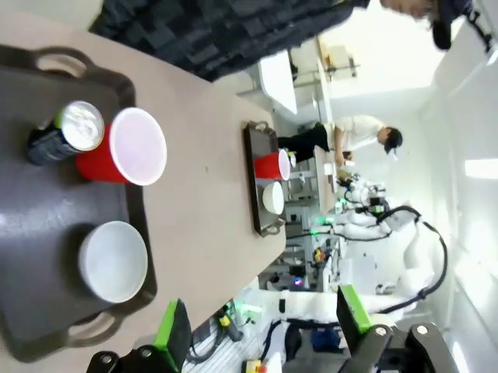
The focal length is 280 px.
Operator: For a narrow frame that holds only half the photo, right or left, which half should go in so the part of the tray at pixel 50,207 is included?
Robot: Left
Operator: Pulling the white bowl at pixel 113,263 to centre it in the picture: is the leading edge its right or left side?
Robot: Right
